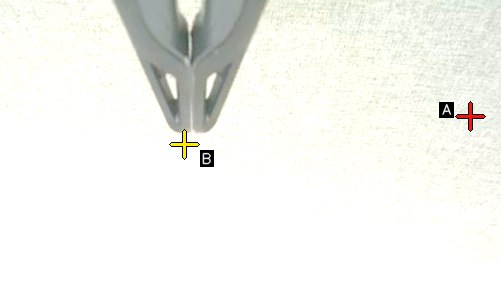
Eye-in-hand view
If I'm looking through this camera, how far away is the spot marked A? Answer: 10.3 inches, roughly.
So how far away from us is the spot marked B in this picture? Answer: The spot marked B sits about 12.3 inches away.
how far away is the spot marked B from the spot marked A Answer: Roughly 7.9 inches in a straight line.
